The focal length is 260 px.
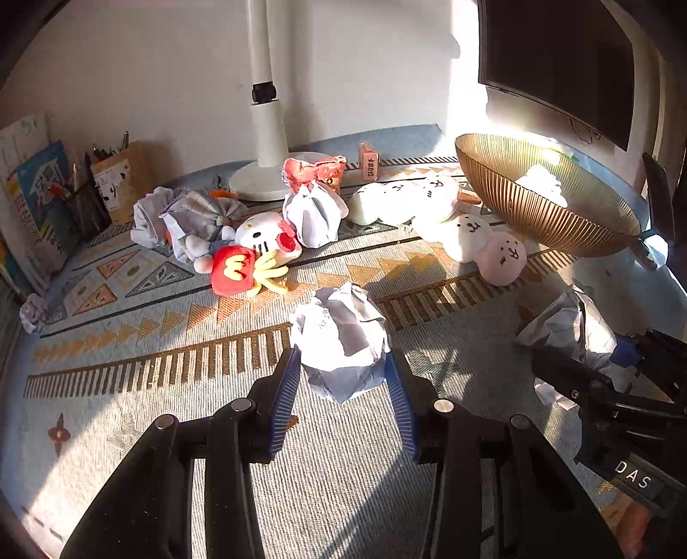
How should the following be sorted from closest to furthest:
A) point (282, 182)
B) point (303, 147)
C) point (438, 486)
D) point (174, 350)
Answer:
point (438, 486)
point (174, 350)
point (282, 182)
point (303, 147)

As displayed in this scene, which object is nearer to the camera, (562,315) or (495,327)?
(562,315)

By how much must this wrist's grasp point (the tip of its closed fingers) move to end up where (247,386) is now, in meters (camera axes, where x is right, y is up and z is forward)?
(-0.056, -0.025, 0.014)

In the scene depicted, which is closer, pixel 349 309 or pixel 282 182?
pixel 349 309

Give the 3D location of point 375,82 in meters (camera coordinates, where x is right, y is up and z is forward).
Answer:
(0.062, 0.363, 0.364)

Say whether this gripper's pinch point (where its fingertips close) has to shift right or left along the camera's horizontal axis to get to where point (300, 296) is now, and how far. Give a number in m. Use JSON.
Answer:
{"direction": "left", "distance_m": 0.030}

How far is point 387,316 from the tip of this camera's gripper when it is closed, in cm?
5.9

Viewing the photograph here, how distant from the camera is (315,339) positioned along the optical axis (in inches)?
3.97

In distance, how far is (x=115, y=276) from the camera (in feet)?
0.753

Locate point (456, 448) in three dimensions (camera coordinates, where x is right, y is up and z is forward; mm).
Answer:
(31, -42, 55)

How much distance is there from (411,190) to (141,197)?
396 millimetres

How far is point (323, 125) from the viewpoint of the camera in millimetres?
404

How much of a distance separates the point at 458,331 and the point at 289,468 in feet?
0.443

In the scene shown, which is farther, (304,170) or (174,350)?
(304,170)

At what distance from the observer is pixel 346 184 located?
13.01 inches

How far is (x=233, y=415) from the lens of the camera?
0.069m

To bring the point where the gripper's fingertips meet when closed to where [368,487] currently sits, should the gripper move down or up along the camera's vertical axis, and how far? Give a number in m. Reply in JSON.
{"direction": "down", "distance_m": 0.064}

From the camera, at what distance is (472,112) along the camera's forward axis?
43.3 cm

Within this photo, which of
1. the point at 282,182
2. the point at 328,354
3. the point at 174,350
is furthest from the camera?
the point at 282,182

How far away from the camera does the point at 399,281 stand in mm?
201

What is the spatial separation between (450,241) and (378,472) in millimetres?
178

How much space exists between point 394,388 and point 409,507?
0.072 metres

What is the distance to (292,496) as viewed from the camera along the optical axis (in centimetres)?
10.0

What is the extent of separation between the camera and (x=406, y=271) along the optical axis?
0.682ft

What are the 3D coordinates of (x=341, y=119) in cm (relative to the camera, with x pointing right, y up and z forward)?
(0.1, 29.8, 40.3)

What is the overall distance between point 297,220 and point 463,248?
13.5cm

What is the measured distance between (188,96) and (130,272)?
30.0 centimetres
